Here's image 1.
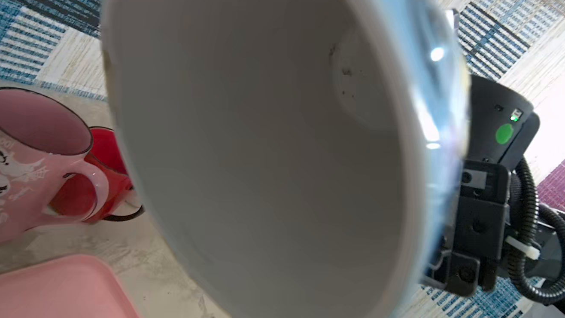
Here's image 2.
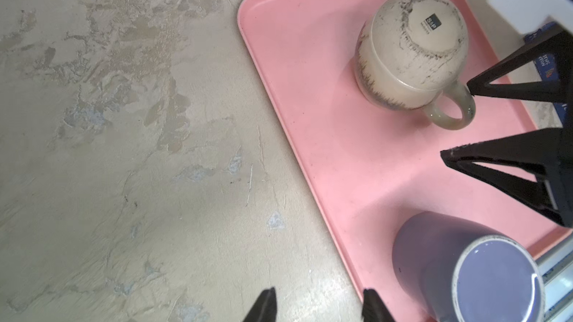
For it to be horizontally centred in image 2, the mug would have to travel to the left.
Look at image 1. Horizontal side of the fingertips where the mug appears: left
